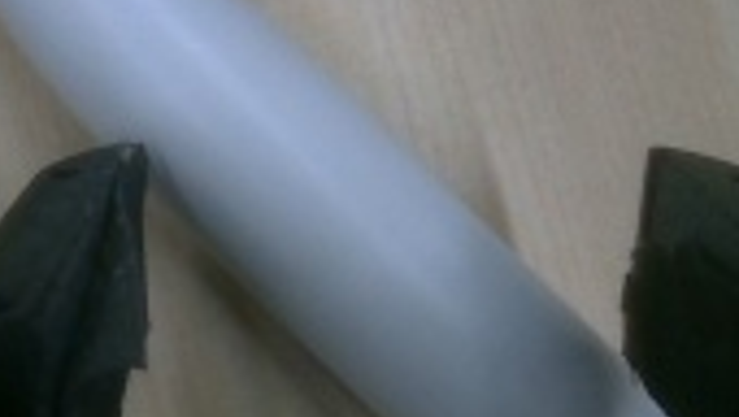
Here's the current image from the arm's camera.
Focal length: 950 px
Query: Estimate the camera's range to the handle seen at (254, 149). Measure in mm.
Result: 105
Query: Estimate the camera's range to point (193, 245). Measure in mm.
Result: 121
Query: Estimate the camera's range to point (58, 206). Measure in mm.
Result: 78
